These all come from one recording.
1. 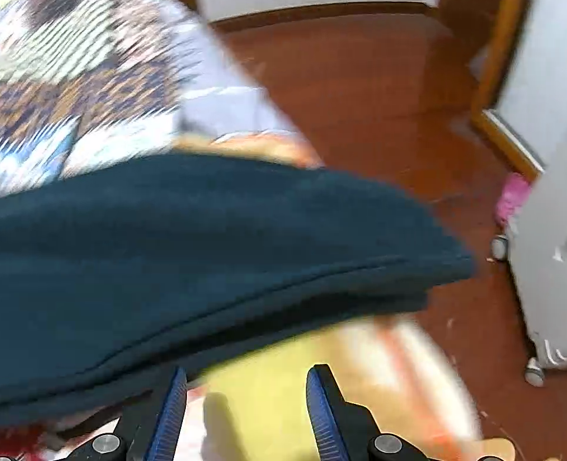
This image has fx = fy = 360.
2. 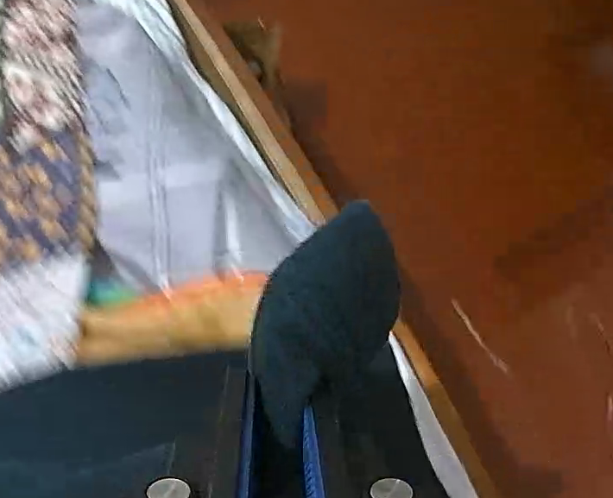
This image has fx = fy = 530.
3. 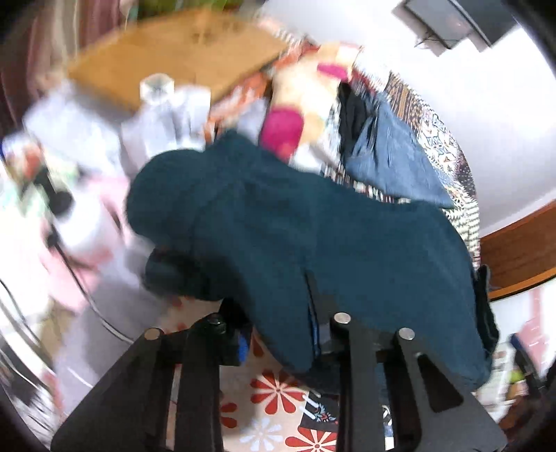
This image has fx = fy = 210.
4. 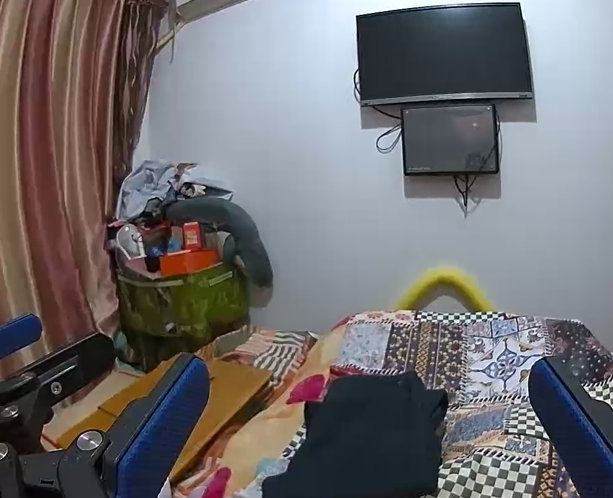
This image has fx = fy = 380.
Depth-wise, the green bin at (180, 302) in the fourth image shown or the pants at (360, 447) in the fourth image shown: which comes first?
The pants, I think.

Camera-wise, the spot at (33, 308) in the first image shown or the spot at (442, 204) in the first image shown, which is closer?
Going with the spot at (33, 308) in the first image shown.

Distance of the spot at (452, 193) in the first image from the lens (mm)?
Depth: 999mm.

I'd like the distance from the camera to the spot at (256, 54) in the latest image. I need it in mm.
1772mm or so.

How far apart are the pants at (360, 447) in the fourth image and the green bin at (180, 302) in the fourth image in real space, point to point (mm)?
Straight line: 1289mm.

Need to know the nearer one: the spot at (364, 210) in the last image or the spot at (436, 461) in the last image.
That's the spot at (436, 461) in the last image.

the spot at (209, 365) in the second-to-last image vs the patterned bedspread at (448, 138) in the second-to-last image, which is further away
The patterned bedspread at (448, 138) in the second-to-last image, by depth.

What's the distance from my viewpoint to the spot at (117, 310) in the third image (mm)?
The spot at (117, 310) in the third image sits about 126mm away.

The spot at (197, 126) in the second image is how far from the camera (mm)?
Somewhere near 392mm.

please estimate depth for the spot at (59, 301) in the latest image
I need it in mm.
1467mm or so.

